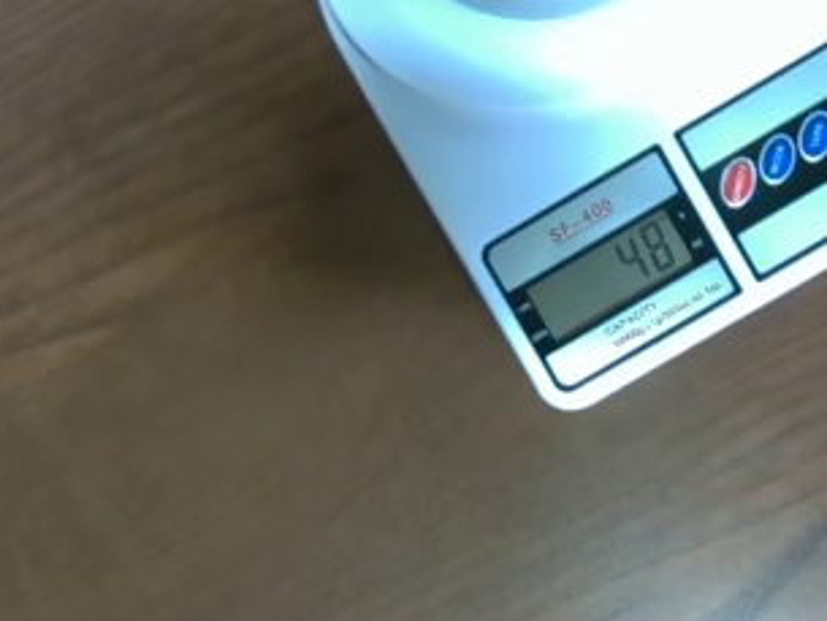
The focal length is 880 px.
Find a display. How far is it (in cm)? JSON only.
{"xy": [638, 258], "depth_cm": 28.5}
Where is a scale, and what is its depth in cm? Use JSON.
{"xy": [652, 112], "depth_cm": 28.2}
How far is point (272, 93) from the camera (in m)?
0.319
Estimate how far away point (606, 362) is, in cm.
28.6
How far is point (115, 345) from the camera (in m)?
0.320
